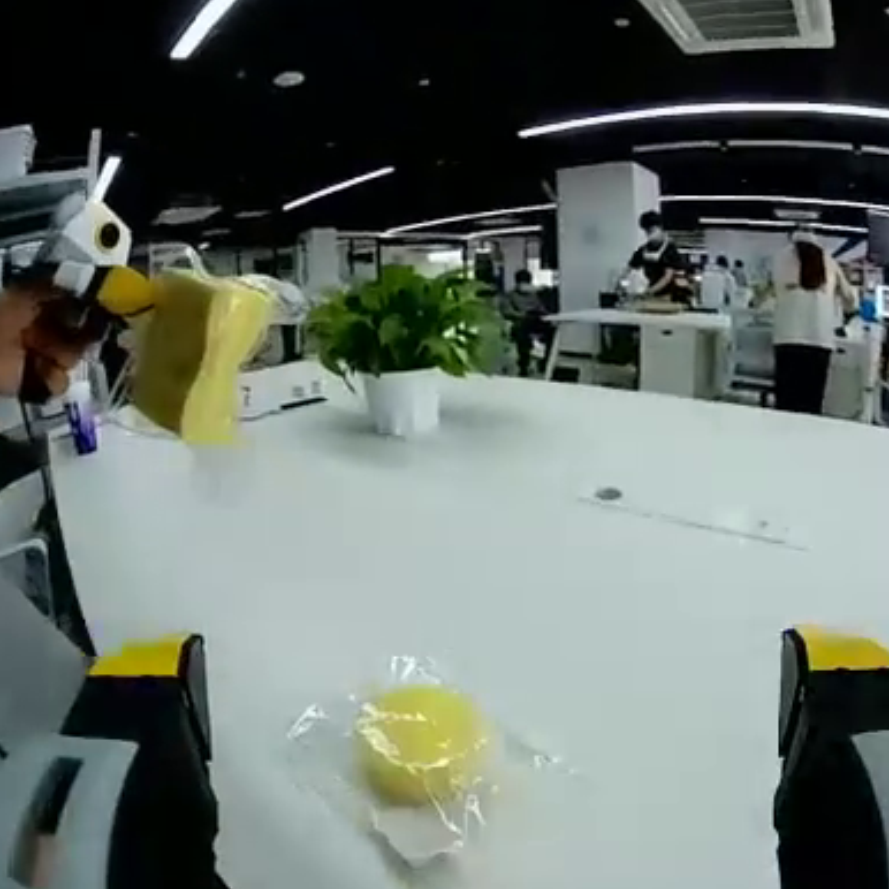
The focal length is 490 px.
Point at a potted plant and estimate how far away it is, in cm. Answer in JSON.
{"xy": [397, 335], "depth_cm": 78.3}
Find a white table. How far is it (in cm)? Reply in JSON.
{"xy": [722, 574], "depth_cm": 43.6}
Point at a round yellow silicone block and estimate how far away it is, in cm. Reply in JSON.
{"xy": [420, 738], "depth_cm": 23.6}
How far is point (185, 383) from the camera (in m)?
0.206
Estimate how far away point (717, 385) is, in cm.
314.0
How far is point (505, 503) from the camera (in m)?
0.629
